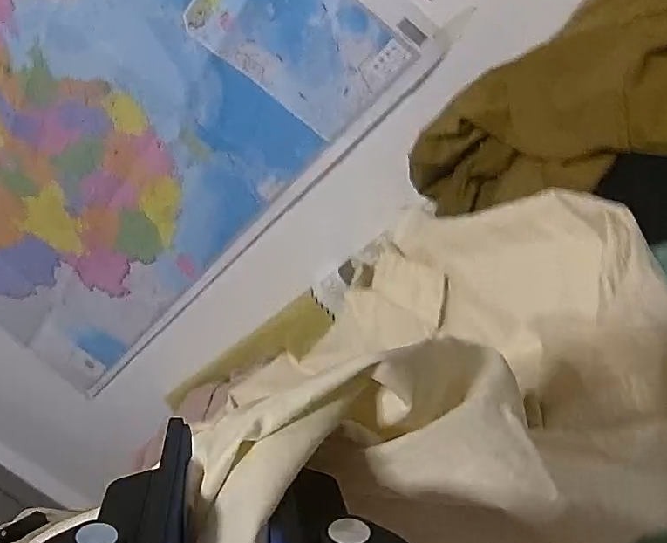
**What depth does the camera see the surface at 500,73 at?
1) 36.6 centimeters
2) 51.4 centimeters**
1)

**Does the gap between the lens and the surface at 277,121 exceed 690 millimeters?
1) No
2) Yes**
1)

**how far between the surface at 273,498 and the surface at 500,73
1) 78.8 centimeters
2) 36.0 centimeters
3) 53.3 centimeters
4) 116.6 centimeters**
2)

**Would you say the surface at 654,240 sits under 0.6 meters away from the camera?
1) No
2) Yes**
2)

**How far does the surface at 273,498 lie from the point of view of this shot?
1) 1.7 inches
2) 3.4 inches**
2)

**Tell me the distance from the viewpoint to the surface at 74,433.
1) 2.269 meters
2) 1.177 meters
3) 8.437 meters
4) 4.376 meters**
2)

